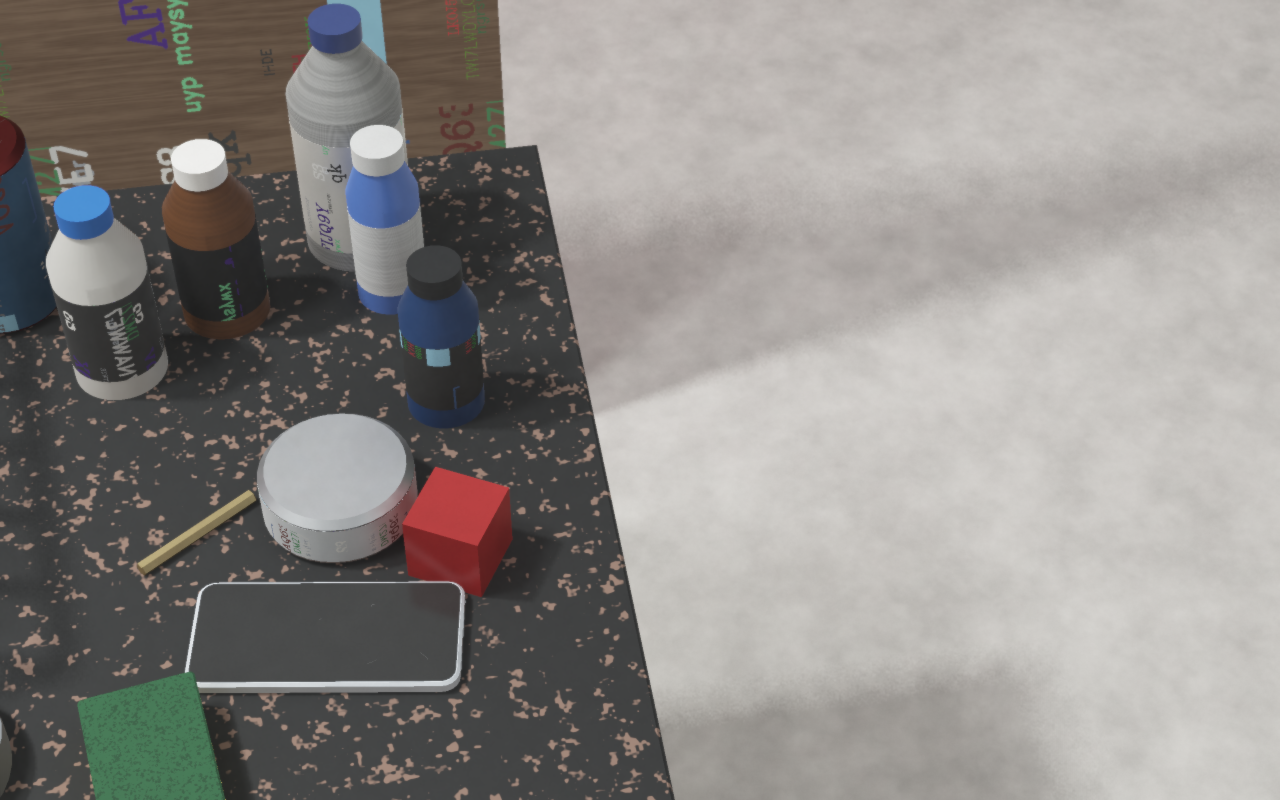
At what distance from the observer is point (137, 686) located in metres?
1.070

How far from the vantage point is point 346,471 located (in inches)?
45.70

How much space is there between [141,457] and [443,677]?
241 millimetres

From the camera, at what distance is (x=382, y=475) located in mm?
1159

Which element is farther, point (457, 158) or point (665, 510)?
point (665, 510)

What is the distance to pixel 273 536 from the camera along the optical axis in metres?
1.167

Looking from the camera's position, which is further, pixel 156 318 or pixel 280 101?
pixel 280 101

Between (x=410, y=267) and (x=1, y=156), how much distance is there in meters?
0.246

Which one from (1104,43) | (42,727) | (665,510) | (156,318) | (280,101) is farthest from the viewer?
(1104,43)

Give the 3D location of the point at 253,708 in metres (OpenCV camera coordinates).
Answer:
(-0.197, 0.157, 1.096)

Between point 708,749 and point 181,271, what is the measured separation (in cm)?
79.5

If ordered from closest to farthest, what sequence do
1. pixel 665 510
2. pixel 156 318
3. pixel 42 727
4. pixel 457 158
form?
1. pixel 42 727
2. pixel 156 318
3. pixel 457 158
4. pixel 665 510

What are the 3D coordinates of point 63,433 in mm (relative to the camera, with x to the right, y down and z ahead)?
(-329, 19, 1227)

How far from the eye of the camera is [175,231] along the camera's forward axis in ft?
4.017

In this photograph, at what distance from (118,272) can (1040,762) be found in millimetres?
1001

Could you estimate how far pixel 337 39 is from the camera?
1.216 meters

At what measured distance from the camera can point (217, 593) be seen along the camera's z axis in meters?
1.137

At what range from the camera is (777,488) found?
2.075m

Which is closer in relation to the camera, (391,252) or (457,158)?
(391,252)

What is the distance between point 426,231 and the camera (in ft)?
4.417

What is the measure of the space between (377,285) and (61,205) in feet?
0.642

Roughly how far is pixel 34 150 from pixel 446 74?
0.344 metres

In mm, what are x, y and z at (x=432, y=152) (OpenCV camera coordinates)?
(-177, -212, 1840)
